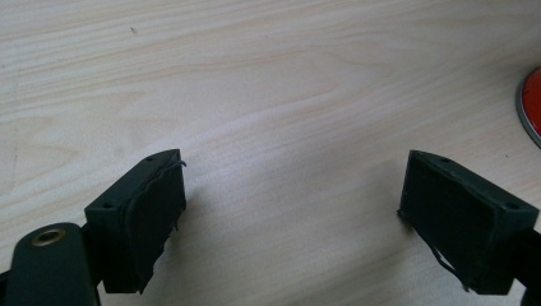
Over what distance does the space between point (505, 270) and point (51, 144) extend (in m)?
0.159

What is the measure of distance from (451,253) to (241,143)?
0.264ft

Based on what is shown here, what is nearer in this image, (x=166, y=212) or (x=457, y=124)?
(x=166, y=212)

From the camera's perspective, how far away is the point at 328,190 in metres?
0.107

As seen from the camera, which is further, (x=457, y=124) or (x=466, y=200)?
(x=457, y=124)

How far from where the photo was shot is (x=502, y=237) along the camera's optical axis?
6.1 cm

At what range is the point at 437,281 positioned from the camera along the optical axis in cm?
9.2

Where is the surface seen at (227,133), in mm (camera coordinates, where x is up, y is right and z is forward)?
(9, -18, 119)

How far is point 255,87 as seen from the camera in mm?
131

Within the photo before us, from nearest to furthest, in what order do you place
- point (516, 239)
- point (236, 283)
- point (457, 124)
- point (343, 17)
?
1. point (516, 239)
2. point (236, 283)
3. point (457, 124)
4. point (343, 17)

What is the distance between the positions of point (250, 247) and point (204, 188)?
29mm

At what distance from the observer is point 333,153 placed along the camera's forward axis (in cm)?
11.4

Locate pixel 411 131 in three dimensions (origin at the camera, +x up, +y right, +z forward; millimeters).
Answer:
(9, 61, 119)

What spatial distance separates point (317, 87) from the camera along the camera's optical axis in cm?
13.1

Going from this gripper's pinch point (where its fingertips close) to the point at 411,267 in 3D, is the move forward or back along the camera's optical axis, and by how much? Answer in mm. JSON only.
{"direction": "back", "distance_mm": 20}

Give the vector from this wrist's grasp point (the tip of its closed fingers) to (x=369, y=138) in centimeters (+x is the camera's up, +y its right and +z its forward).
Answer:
(1.4, 3.2, 0.4)

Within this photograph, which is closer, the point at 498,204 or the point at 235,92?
the point at 498,204

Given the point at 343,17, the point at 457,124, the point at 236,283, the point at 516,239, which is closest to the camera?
the point at 516,239

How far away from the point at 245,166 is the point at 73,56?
11.1 cm

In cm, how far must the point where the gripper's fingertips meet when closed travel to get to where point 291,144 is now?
1.1

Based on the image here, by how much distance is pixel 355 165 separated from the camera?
0.112 metres

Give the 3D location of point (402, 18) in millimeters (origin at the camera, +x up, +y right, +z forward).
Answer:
(76, 74, 155)

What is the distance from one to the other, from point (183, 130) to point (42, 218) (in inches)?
2.38

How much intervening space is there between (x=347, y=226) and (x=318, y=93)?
0.062 m

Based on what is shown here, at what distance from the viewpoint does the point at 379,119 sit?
0.122 metres

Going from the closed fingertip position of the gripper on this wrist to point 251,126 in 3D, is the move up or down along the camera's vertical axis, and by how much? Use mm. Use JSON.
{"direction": "up", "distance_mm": 19}

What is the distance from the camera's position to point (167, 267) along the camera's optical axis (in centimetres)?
9.4
